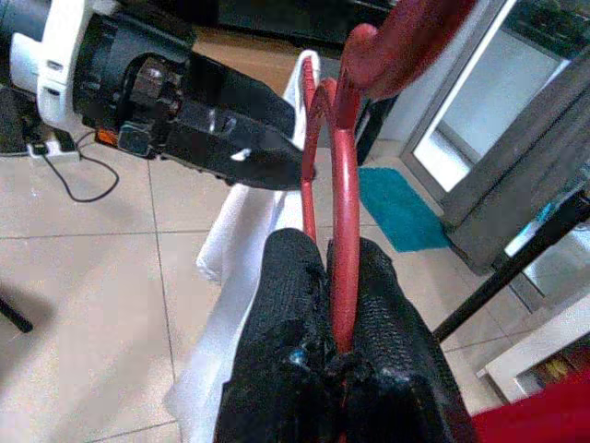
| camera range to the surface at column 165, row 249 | 103.0 cm |
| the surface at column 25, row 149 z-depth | 114.9 cm |
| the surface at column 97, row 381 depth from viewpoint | 79.6 cm |
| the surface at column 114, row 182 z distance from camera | 115.7 cm |
